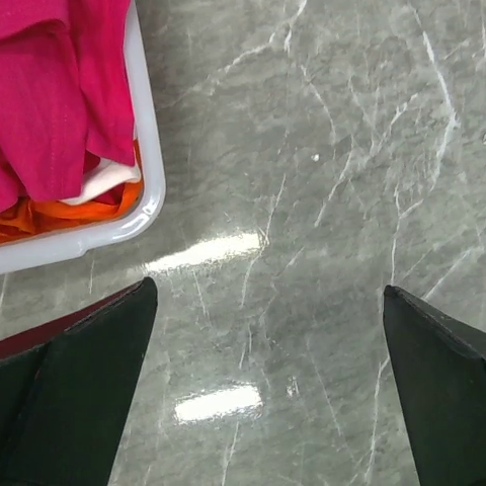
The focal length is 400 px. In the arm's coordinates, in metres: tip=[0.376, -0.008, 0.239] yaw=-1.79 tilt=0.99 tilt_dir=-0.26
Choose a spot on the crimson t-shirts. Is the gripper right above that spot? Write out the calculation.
Crimson t-shirts: pixel (32, 92)
Going straight down, the gripper lands at: (263, 290)
Gap right in the image ~ -0.152 m
Gap up in the image ~ 0.125 m
Image right, in the arm's axes = (cos(yaw), sin(yaw)) = (cos(-1.79), sin(-1.79)) = (-0.217, -0.976)
Image up, in the arm's axes = (-sin(yaw), cos(yaw)) = (0.976, -0.217)
Move = gap right * image right + gap up * image up = -0.152 * (-0.217, -0.976) + 0.125 * (0.976, -0.217) = (0.155, 0.121) m
New position = tip + move = (0.376, -0.008) + (0.155, 0.121) = (0.531, 0.113) m
Length of the move = sqrt(0.155**2 + 0.121**2) = 0.197 m
Lined up (within 0.02 m)? 0.197 >= 0.02, so no
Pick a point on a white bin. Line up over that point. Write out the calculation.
White bin: pixel (150, 172)
Going straight down, the gripper lands at: (263, 290)
Gap right in the image ~ -0.080 m
Gap up in the image ~ 0.080 m
Image right, in the arm's axes = (cos(yaw), sin(yaw)) = (cos(-1.79), sin(-1.79)) = (-0.217, -0.976)
Image up, in the arm's axes = (-sin(yaw), cos(yaw)) = (0.976, -0.217)
Move = gap right * image right + gap up * image up = -0.080 * (-0.217, -0.976) + 0.080 * (0.976, -0.217) = (0.095, 0.061) m
New position = tip + move = (0.376, -0.008) + (0.095, 0.061) = (0.471, 0.053) m
Length of the move = sqrt(0.095**2 + 0.061**2) = 0.113 m
Lined up before moving (within 0.02 m)? 0.113 >= 0.02, so no
